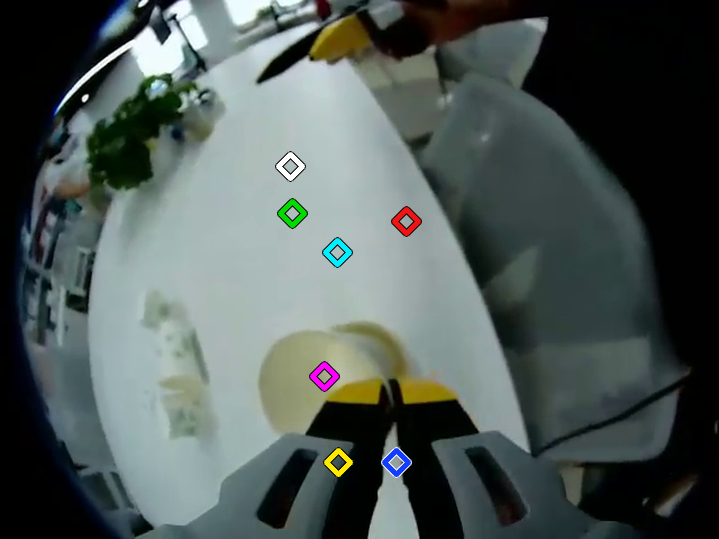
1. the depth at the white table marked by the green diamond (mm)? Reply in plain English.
The distance from the camera to the white table marked by the green diamond is 300 mm.
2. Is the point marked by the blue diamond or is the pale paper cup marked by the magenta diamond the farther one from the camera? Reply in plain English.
Of the point marked by the blue diamond and the pale paper cup marked by the magenta diamond, the one farther from the camera is the point marked by the blue diamond.
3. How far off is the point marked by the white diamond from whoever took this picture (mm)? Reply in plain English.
Seen from the camera, the point marked by the white diamond lies at a depth of 329 mm.
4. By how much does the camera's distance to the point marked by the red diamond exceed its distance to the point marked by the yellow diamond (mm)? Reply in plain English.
The depth gap between the point marked by the yellow diamond and the farther point marked by the red diamond is 230 mm.
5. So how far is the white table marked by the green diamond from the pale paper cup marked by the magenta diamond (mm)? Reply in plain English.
The 3D distance between the white table marked by the green diamond and the pale paper cup marked by the magenta diamond comes to 260 mm.
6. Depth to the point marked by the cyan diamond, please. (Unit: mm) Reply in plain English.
The camera is separated from the point marked by the cyan diamond by 277 mm.
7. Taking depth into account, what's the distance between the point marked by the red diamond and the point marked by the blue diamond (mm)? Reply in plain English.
A string stretched from the point marked by the red diamond to the point marked by the blue diamond would measure 277 mm.
